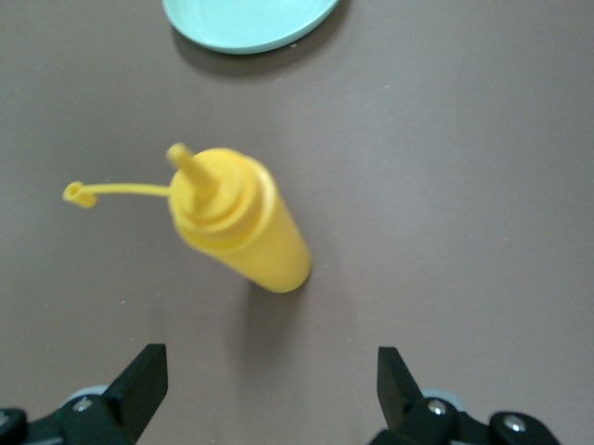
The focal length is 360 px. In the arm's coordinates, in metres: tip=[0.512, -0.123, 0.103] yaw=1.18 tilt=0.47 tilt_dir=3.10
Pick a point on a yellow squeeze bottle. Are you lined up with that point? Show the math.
Yellow squeeze bottle: at (227, 209)
Going straight down, the gripper lands at: (308, 349)
Error right in the image: about -0.010 m
Error up in the image: about 0.056 m
Image right, in the arm's axes = (cos(yaw), sin(yaw)) = (cos(1.18), sin(1.18)) = (0.381, 0.925)
Image up, in the arm's axes = (-sin(yaw), cos(yaw)) = (-0.925, 0.381)
Move = error right * image right + error up * image up = -0.010 * (0.381, 0.925) + 0.056 * (-0.925, 0.381) = (-0.056, 0.012) m
Goal = tip + move = (0.512, -0.123) + (-0.056, 0.012) = (0.456, -0.111) m
Length of the move = sqrt((-0.056)^2 + 0.012^2) = 0.057 m
Lined up (within 0.02 m)? 0.057 >= 0.02, so no
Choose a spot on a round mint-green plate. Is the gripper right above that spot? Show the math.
Round mint-green plate: at (234, 27)
Going straight down, the gripper lands at: (308, 349)
Error right in the image: about -0.068 m
Error up in the image: about 0.315 m
Image right, in the arm's axes = (cos(yaw), sin(yaw)) = (cos(1.18), sin(1.18)) = (0.381, 0.925)
Image up, in the arm's axes = (-sin(yaw), cos(yaw)) = (-0.925, 0.381)
Move = error right * image right + error up * image up = -0.068 * (0.381, 0.925) + 0.315 * (-0.925, 0.381) = (-0.317, 0.057) m
Goal = tip + move = (0.512, -0.123) + (-0.317, 0.057) = (0.195, -0.066) m
Length of the move = sqrt((-0.317)^2 + 0.057^2) = 0.322 m
Lined up (within 0.02 m)? 0.322 >= 0.02, so no
